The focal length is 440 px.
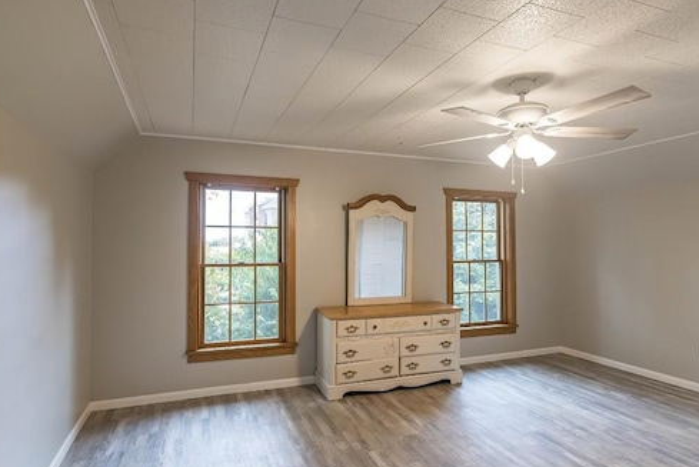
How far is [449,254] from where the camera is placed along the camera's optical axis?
16.9ft

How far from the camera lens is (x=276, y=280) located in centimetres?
453

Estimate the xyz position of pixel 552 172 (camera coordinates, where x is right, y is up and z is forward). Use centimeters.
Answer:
(249, 75, 525)

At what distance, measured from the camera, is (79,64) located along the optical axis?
86.3 inches

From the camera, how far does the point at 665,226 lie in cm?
452

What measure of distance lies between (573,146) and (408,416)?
297 cm

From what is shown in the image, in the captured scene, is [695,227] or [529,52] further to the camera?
[695,227]

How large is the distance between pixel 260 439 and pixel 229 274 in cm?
164

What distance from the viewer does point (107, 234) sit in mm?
3941

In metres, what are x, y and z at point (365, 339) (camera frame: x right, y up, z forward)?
(0.16, -1.01, 4.21)

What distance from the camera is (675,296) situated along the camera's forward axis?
4.43 metres

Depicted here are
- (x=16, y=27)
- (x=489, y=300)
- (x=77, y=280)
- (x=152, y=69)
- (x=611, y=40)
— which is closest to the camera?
(x=16, y=27)

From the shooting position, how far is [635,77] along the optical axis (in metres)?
2.47

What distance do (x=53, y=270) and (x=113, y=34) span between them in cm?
159

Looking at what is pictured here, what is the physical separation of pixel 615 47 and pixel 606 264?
12.4 feet

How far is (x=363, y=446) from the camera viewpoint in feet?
10.4

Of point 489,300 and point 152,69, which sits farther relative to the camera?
point 489,300

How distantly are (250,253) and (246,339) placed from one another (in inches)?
33.5

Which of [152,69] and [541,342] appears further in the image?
[541,342]

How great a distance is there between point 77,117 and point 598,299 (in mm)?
5541

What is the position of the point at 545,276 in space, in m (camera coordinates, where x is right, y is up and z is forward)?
(2.57, -0.56, 5.63)

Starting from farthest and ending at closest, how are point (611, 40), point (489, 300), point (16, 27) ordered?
point (489, 300), point (611, 40), point (16, 27)

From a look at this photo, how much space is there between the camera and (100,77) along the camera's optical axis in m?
2.45
